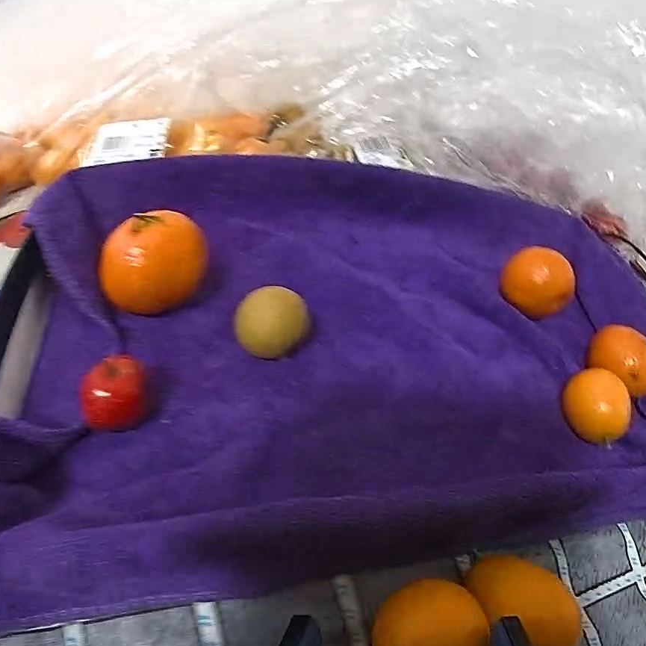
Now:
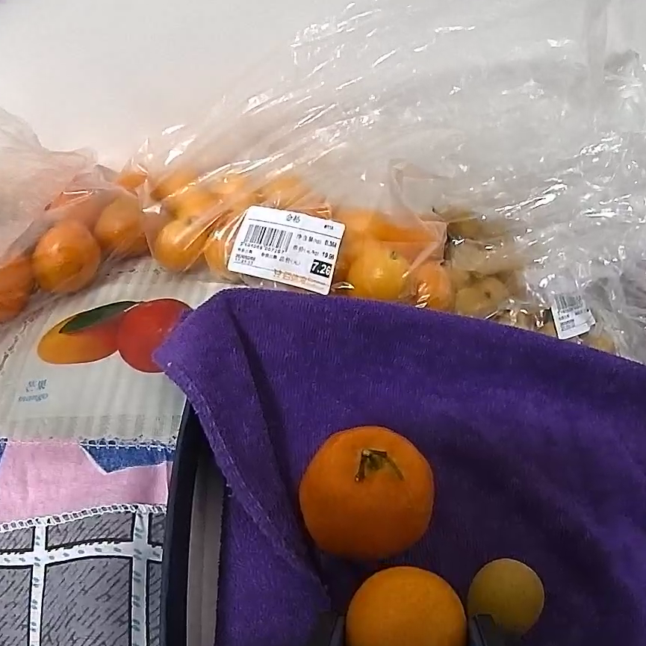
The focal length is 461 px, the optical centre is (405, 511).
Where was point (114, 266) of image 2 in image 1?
[6, 195]
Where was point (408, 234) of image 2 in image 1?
[229, 121]
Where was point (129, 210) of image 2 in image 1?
[16, 151]
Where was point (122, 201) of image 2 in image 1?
[12, 146]
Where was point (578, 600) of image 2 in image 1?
[370, 338]
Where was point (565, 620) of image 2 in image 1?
[355, 352]
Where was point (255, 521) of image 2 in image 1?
[69, 290]
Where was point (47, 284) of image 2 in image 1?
out of view
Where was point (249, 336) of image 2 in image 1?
[88, 195]
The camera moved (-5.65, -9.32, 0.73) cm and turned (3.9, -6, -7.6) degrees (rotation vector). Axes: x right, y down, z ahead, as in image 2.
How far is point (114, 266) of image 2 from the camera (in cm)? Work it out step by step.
Match in image 1: (6, 195)
Lens distortion: too large to triangulate
Depth ≈ 19.0 cm
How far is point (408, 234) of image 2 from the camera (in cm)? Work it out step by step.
Match in image 1: (229, 121)
Lens distortion: too large to triangulate
Depth ≈ 20.7 cm
